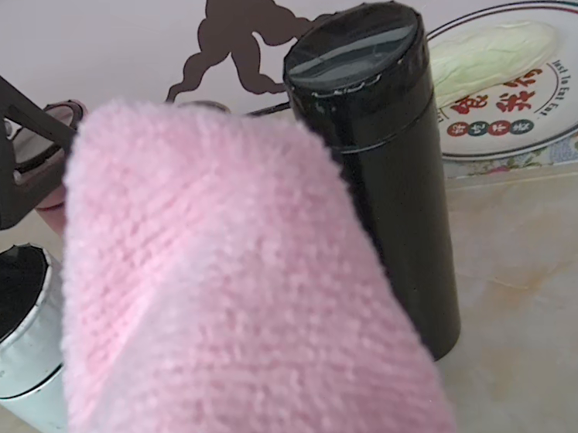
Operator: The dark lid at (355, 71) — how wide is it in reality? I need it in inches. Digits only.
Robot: 2.4
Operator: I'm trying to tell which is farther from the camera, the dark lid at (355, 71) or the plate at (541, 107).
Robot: plate
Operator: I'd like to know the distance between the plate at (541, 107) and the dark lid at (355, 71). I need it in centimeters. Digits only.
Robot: 31.8
